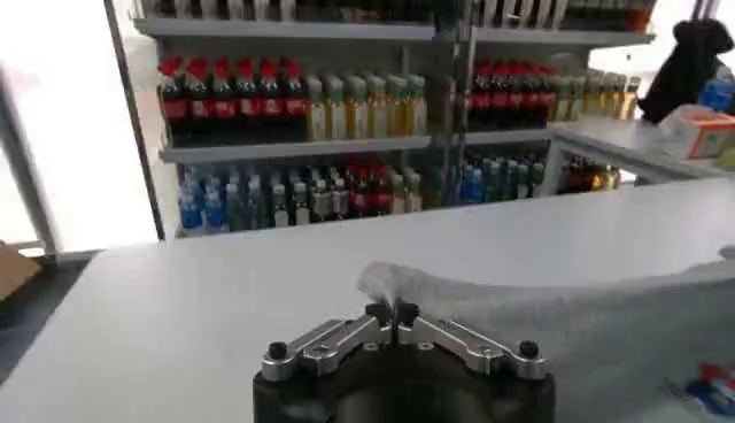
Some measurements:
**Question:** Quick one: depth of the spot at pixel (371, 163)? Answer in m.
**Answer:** 1.42 metres

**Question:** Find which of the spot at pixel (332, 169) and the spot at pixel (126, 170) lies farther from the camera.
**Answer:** The spot at pixel (126, 170)

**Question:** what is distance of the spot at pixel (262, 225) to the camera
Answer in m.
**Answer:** 1.30 metres

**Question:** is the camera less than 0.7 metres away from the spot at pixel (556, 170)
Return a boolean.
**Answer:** False

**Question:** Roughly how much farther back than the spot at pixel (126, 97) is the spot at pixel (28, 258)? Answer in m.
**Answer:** 0.60 metres

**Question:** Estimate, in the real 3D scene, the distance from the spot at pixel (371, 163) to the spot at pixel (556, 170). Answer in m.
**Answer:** 0.67 metres

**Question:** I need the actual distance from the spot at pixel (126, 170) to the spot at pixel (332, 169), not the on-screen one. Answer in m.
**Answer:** 0.99 metres

